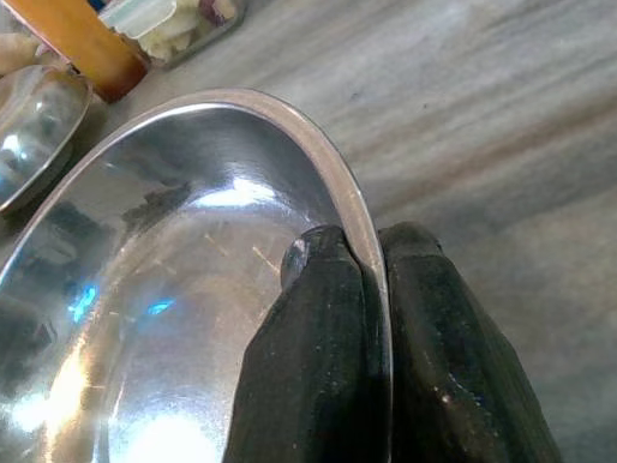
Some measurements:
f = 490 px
How far into the scene is the surface at (196, 248), counting from the camera? (Unit: centimetres)
~17cm
If I'm looking through this camera, how far away is the surface at (203, 158)? (Unit: centimetres)
~16cm
Camera-to-surface at (234, 71) range? (Unit: centimetres)
~27cm
